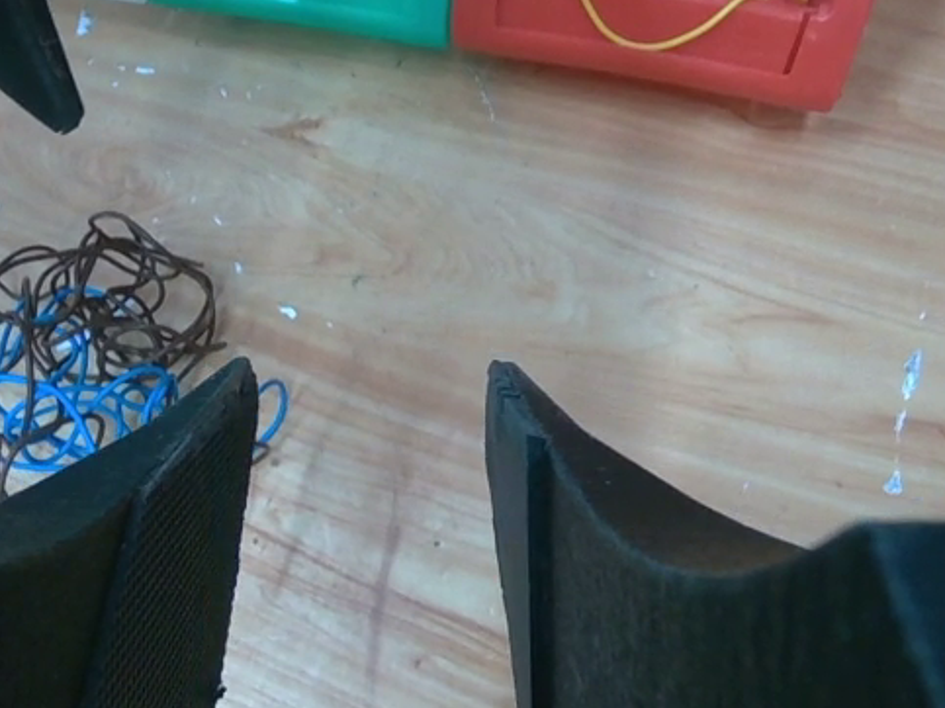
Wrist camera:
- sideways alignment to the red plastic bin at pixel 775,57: Right 11.3 cm
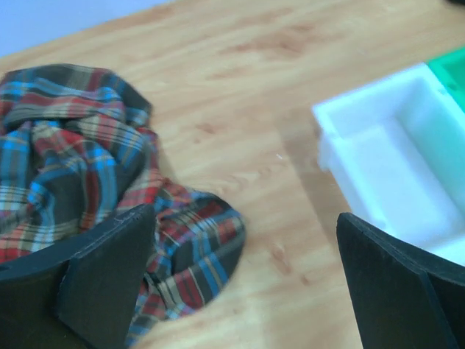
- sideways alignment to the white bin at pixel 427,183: Right 19.3 cm
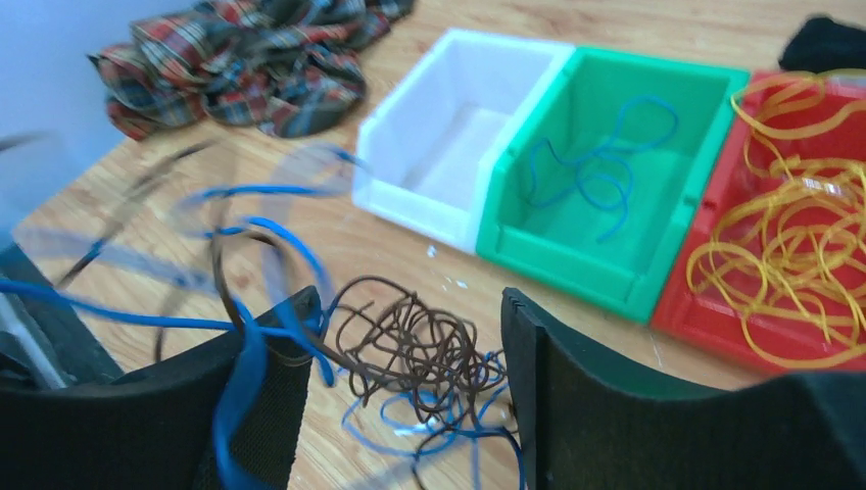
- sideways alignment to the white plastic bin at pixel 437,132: Right 1.3 cm
